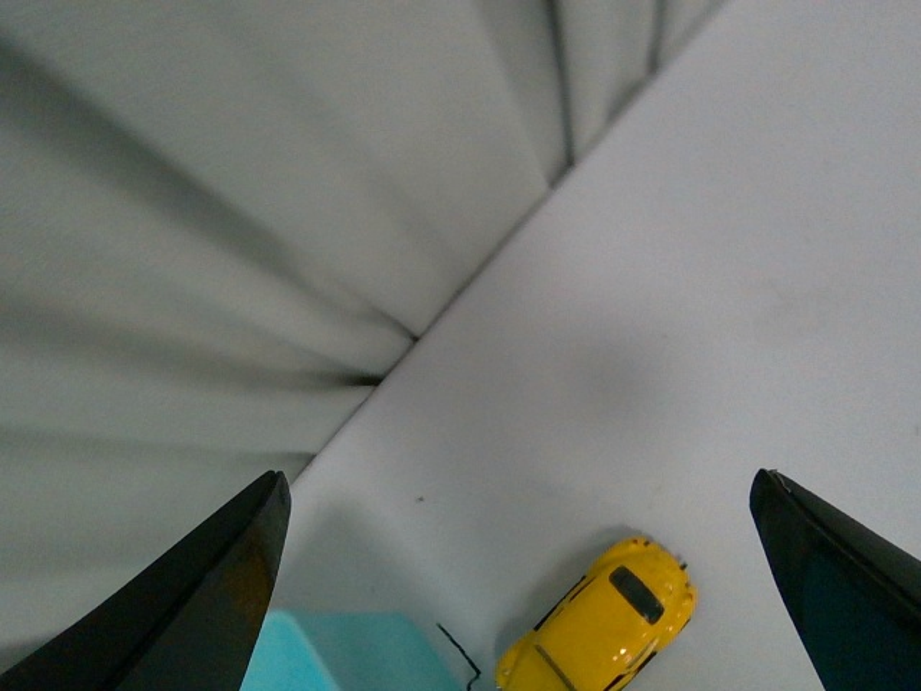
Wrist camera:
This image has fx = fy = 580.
Compared with the fingertips, the toy located at (605, 624) sits off to the side by 2.1 inches to the right.
The fingertips would come level with the toy located at (605, 624) after a forward move of 3.0 inches.
